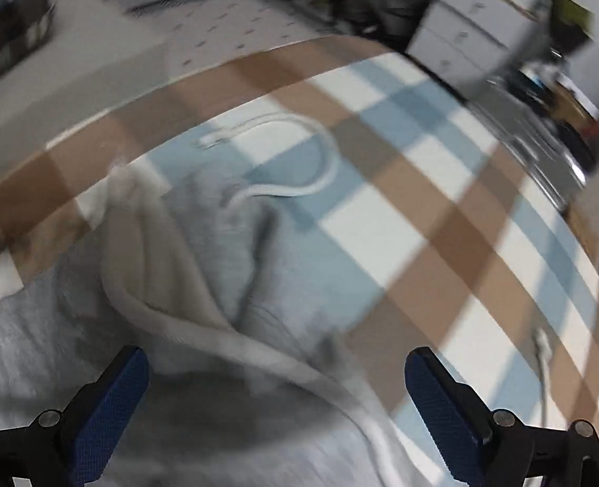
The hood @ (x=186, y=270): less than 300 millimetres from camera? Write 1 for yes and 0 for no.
1
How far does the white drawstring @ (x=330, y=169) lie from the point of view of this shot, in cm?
23.5 centimetres
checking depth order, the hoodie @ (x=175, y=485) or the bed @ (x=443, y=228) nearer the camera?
the hoodie
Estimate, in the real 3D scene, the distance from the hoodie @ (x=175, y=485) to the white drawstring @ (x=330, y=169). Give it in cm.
22.5 centimetres
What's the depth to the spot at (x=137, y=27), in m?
0.208 metres
